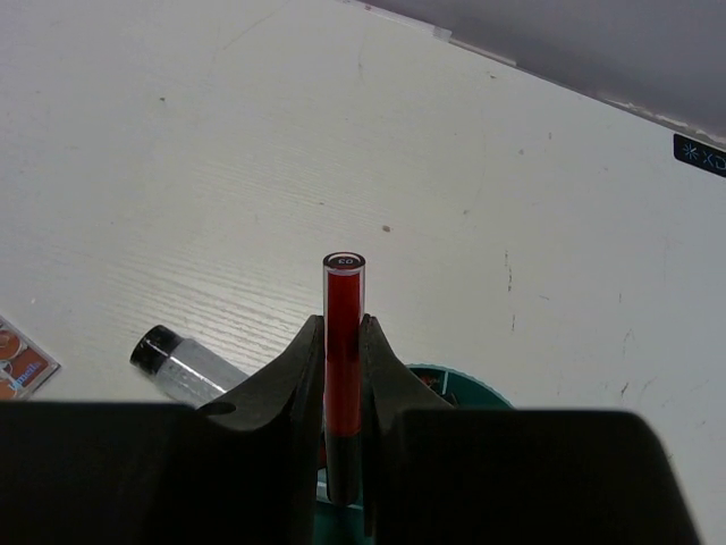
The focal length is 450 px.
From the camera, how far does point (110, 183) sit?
325mm

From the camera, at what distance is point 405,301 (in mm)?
344

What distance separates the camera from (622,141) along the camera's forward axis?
1.458 ft

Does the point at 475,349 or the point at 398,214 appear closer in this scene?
the point at 475,349

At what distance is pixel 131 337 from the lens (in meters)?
0.296

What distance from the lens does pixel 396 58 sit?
1.368ft

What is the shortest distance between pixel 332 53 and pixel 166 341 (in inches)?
11.49

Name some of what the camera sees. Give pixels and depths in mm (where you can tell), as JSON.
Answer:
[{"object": "teal pot", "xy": [465, 392], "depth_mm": 239}, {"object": "palette", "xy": [20, 361], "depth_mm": 274}, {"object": "clear bottle", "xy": [188, 366]}, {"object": "red tube", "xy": [344, 307], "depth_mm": 134}]

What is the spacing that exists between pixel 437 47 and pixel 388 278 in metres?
0.247

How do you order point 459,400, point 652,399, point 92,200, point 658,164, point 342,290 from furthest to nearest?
point 658,164 → point 652,399 → point 92,200 → point 459,400 → point 342,290

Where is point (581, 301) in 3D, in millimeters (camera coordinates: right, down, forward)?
(186, 19, 377)

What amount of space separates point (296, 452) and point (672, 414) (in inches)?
15.64

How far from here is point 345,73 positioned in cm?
39.9

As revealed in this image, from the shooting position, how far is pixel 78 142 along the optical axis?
1.081 feet

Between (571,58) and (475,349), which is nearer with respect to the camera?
(475,349)

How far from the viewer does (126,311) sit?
0.301 metres

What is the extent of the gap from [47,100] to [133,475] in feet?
1.331

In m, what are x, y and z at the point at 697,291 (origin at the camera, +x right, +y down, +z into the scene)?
(0.308, 0.011, 0.406)
